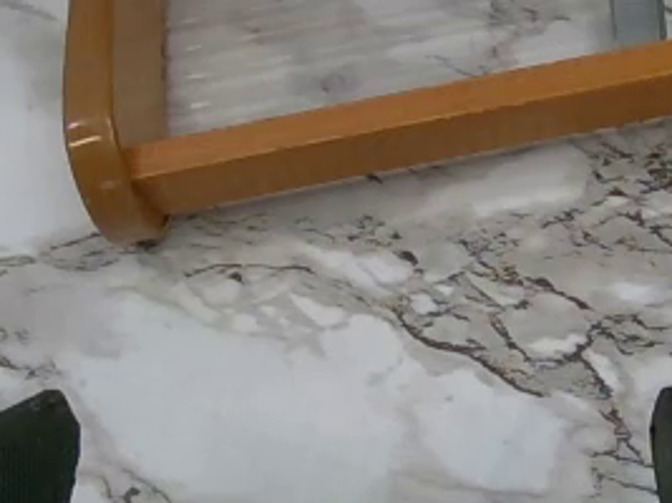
Compute the depth of the spot at pixel <351, 66> in camera coordinates. -> 26.2 centimeters
i need the depth for the spot at pixel <119, 484> -> 21.0 centimeters
Is the spot at pixel <403, 358> less than 10 centimeters out from the lens? -> no
If I'm looking through this camera, how far away is the spot at pixel <524, 423>? -> 19.9 centimeters
Find the distance between the spot at pixel <328, 333> and the camera. -> 22.0 centimeters
Estimate the distance that separates the spot at pixel <351, 66> and the spot at pixel <403, 358>. -> 8.8 centimeters
Identify whichever of the spot at pixel <114, 386> and the spot at pixel <393, 28> lies farther from the camera. -> the spot at pixel <393, 28>
Distance, the spot at pixel <328, 333> to the spot at pixel <114, 386>? -> 4.9 centimeters
